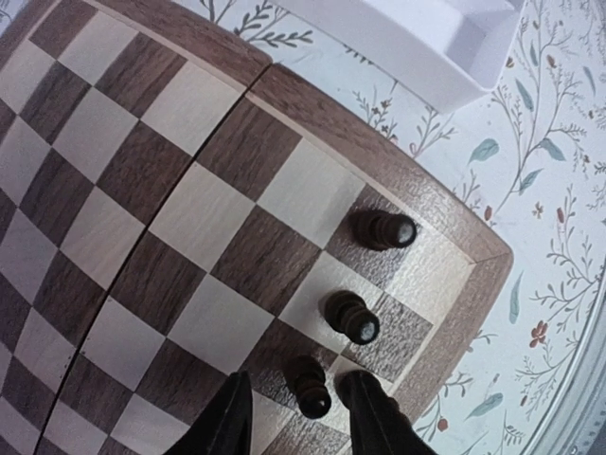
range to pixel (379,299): 12.2 cm.
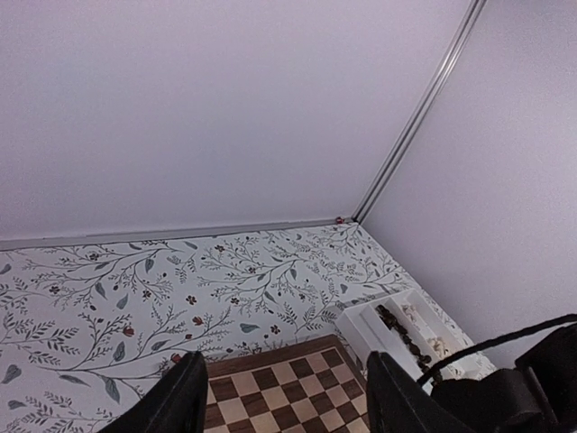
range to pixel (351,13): 48.5 cm.
